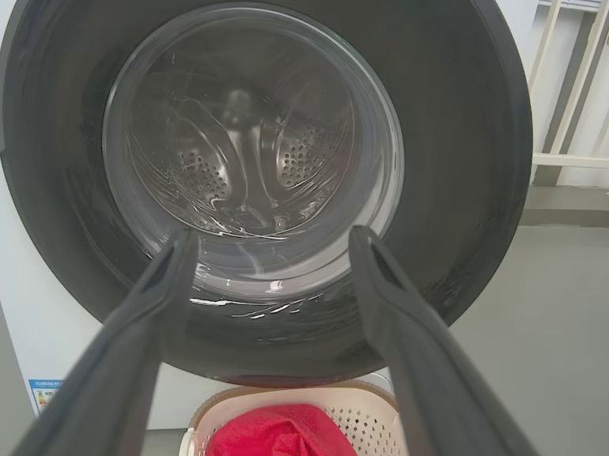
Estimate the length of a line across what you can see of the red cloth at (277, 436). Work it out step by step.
Physical span ≈ 16.2 cm
Edge pixels: (212, 436), (345, 436)
Span in the image = 345 - 212 = 133 px
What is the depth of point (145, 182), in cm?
43.3
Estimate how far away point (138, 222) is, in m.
0.431
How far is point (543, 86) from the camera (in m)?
1.389
